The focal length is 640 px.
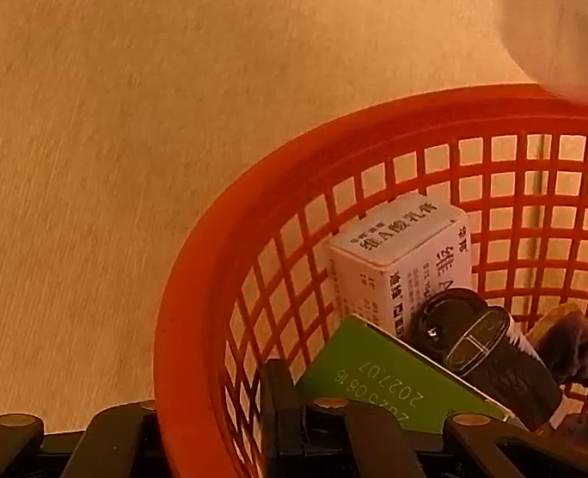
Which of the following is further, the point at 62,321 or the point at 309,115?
the point at 309,115

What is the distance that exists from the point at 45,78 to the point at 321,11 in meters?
0.145

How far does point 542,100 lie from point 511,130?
1.5 centimetres

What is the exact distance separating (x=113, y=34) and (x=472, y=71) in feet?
0.704

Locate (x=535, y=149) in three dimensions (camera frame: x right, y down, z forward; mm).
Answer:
(84, -31, 211)

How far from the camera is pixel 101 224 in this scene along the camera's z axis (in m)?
0.232

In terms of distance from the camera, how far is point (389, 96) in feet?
1.055

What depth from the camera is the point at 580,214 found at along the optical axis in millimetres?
214

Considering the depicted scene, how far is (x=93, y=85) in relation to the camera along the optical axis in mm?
239

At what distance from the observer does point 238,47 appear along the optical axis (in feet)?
0.909

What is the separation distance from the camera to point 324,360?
158 mm

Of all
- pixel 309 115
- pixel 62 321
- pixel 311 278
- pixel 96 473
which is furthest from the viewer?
pixel 309 115

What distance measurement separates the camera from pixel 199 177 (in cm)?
25.6

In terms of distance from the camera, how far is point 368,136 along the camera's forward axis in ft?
0.595

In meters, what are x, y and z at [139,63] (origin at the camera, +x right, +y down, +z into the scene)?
(-0.063, -0.072, 0.251)

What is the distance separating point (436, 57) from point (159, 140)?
0.582ft

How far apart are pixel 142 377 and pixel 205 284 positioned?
117 mm

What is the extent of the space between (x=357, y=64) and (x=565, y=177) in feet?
0.434

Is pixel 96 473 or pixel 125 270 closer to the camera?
pixel 96 473

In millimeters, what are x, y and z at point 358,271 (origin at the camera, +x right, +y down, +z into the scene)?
(18, 9, 177)

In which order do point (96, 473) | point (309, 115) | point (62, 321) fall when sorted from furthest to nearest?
point (309, 115)
point (62, 321)
point (96, 473)

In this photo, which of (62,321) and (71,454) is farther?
(62,321)

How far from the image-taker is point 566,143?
0.207 meters
